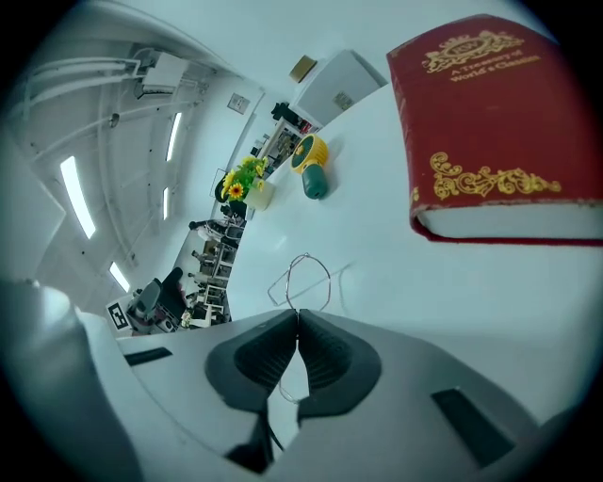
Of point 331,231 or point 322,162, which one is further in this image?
point 322,162

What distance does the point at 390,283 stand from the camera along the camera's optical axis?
0.09 m

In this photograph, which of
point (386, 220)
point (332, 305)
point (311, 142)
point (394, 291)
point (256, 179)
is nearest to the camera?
point (394, 291)

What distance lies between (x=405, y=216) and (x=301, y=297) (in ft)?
0.50

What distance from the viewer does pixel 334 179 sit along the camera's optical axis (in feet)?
0.68

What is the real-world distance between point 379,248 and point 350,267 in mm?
34

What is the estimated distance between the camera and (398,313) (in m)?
0.08

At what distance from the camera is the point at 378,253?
0.11m

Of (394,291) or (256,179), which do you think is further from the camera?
(256,179)

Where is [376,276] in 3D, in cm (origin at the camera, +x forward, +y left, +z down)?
(10.7, -6.1, 3.1)

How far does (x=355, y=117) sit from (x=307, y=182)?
0.572ft

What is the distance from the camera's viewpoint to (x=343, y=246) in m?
0.15

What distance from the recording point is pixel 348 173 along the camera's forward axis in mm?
185

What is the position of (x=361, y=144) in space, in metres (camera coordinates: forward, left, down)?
(0.178, -0.088, -0.139)

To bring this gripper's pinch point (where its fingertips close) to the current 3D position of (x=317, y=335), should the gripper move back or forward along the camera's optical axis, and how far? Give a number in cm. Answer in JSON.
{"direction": "back", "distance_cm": 3.1}

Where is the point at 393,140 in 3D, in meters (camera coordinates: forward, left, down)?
(0.127, -0.105, -0.113)

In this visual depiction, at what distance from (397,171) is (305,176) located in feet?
0.43

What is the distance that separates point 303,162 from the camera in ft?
0.74

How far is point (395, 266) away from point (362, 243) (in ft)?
0.13

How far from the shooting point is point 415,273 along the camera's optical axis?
81 mm

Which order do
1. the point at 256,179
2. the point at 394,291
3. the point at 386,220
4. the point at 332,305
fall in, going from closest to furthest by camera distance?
the point at 394,291
the point at 386,220
the point at 332,305
the point at 256,179

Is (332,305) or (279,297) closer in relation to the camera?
(332,305)

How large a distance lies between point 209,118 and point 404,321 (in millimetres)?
4881

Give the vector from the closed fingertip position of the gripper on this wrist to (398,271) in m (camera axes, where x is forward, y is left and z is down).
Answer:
(-0.014, -0.078, -0.029)

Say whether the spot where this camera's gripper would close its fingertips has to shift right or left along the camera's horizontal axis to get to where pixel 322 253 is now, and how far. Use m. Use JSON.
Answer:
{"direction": "right", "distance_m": 0.034}

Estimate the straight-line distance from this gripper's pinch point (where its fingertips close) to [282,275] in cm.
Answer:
15.0

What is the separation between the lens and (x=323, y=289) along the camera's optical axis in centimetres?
15.4
